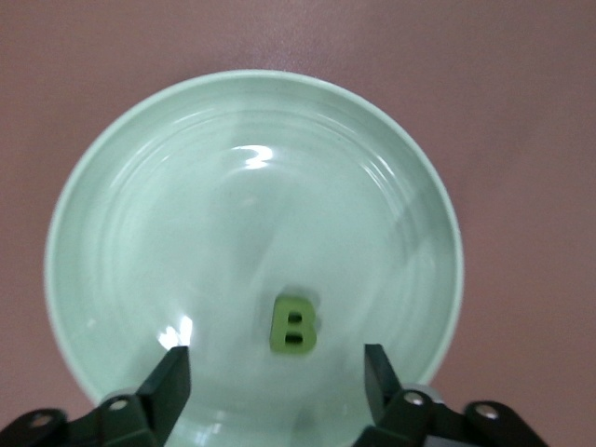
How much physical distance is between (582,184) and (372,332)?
5.67 inches

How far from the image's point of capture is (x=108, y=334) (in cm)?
18.5

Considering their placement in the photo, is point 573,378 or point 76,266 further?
point 573,378

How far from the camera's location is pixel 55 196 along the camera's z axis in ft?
0.604

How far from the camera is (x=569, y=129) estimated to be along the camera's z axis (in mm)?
195

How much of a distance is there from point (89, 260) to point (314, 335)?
121 millimetres

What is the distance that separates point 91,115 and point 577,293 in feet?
0.940

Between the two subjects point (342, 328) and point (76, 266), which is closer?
point (76, 266)

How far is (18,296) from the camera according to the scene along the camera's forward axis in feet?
0.626

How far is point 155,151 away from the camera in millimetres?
175

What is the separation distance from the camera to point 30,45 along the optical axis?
172 mm

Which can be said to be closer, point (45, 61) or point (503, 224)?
point (45, 61)

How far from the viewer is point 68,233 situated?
0.166 m

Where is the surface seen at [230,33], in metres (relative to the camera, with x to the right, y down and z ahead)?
(-0.034, -0.095, 0.177)

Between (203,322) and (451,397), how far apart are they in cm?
15.4

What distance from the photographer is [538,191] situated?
19.9 cm

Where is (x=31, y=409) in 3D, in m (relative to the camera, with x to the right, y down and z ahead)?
(-0.151, 0.104, 0.201)
